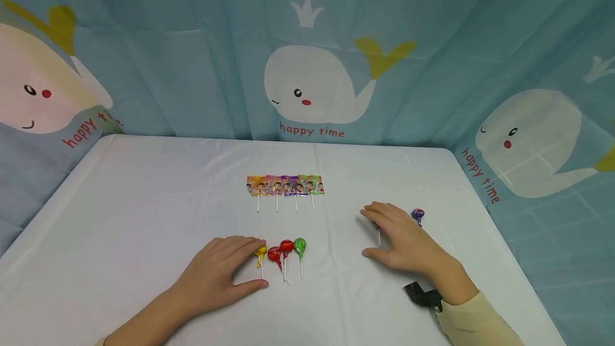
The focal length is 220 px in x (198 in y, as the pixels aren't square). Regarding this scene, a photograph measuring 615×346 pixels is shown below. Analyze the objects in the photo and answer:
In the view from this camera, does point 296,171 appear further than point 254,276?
Yes

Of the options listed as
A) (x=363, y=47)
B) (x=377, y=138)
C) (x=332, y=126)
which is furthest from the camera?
(x=377, y=138)

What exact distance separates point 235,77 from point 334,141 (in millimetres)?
317

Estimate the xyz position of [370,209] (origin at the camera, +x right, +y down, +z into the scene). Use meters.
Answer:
(0.122, 0.086, 0.479)

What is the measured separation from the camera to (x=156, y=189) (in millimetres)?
498

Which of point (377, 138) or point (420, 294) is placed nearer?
point (420, 294)

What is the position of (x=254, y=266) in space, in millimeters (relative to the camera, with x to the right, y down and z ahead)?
(-112, 195, 421)

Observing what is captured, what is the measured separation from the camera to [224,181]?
53.8 cm

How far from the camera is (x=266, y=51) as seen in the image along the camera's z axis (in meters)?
0.45

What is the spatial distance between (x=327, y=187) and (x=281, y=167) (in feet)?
0.44

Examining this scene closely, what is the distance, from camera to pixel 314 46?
1.427 ft

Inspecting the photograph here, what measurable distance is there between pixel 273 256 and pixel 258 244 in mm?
41

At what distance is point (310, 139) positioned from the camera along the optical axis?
646 millimetres

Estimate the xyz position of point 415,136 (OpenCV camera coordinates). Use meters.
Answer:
(0.317, -0.125, 0.696)

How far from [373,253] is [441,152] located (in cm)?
44.9

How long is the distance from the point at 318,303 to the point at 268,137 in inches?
18.60

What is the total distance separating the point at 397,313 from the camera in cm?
39.9

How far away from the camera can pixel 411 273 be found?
443mm

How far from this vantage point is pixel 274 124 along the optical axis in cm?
61.5

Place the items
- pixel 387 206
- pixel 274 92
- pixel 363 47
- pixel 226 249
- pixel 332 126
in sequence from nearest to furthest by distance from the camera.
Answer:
pixel 226 249 < pixel 363 47 < pixel 387 206 < pixel 274 92 < pixel 332 126

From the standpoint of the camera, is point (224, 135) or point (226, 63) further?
point (224, 135)

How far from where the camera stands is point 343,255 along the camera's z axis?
460mm

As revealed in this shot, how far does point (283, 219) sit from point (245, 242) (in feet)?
0.36
